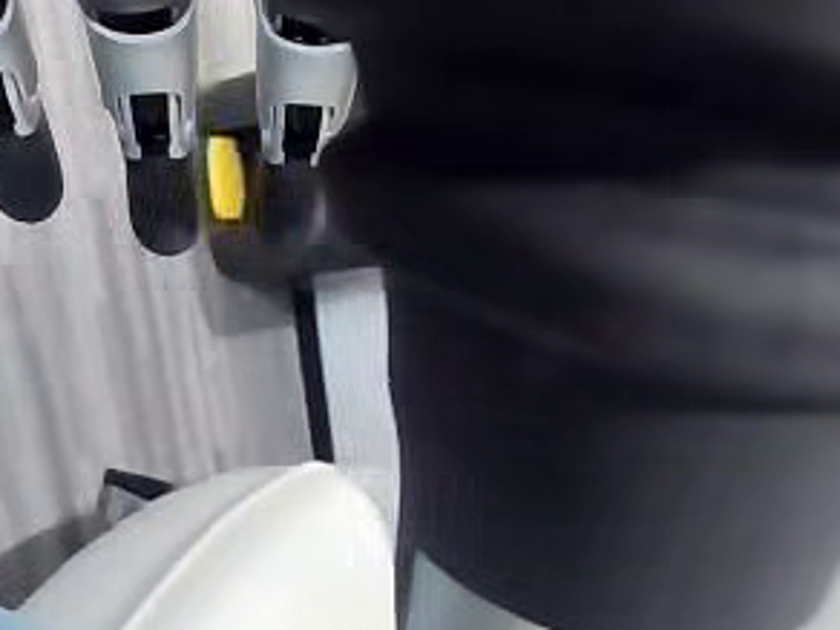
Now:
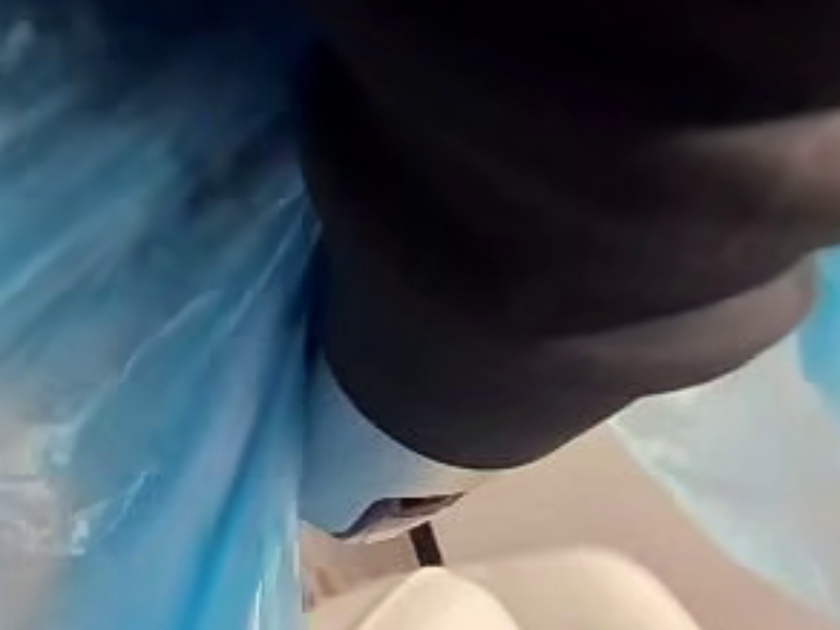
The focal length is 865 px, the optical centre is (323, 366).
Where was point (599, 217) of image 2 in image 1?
on the gripper
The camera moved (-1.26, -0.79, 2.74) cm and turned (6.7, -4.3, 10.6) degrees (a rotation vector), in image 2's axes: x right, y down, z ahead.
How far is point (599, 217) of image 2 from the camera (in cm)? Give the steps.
Match in image 1: it moves with the camera, so can't triangulate
Estimated depth: about 6.9 cm
